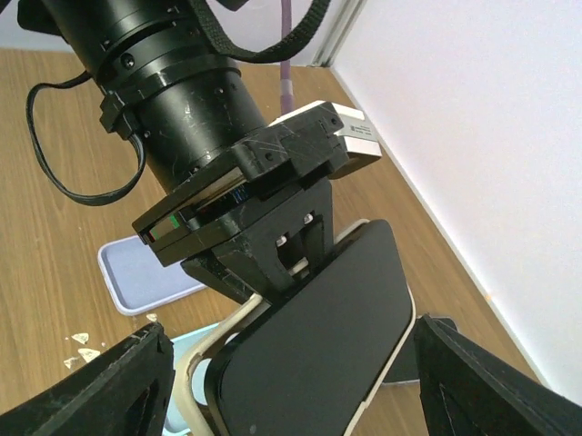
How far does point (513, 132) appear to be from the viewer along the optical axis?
0.477 meters

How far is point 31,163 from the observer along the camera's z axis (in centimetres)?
36.7

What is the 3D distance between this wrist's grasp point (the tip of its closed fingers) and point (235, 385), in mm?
38

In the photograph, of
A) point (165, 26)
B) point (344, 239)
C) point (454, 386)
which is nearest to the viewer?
point (454, 386)

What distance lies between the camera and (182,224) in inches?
5.94

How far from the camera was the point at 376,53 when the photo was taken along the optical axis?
2.135 feet

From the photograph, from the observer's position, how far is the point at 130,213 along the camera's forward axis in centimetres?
38.1

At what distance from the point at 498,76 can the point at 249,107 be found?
46.4cm

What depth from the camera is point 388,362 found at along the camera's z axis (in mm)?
191

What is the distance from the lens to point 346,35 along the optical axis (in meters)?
0.703

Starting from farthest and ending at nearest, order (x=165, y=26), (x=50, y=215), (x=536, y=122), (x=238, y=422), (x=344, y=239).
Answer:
(x=536, y=122), (x=50, y=215), (x=344, y=239), (x=165, y=26), (x=238, y=422)

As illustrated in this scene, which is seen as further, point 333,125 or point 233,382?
point 333,125

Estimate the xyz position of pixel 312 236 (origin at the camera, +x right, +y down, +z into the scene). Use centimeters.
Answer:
(1.0, 0.9, 17.9)

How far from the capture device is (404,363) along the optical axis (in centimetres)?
40.3

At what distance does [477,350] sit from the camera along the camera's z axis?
2.82 inches

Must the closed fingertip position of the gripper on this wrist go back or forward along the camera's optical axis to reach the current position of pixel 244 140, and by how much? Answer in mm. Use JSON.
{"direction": "forward", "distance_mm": 23}

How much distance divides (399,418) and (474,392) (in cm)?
36.6

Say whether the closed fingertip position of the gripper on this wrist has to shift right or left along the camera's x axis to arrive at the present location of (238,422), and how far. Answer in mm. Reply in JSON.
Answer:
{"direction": "left", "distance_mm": 18}

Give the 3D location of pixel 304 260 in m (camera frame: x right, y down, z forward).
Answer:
(0.006, 0.021, 0.185)

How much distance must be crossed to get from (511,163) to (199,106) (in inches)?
19.06

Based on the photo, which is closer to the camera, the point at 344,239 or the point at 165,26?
the point at 165,26

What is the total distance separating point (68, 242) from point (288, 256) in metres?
0.264

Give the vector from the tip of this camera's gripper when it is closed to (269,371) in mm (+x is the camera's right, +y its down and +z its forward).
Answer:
(-9, 23, 36)

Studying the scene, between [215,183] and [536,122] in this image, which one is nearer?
[215,183]

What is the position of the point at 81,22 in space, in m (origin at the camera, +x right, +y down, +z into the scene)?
(-0.081, -0.076, 0.135)

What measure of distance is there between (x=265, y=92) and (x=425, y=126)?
10.66 inches

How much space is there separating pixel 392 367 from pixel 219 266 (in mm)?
307
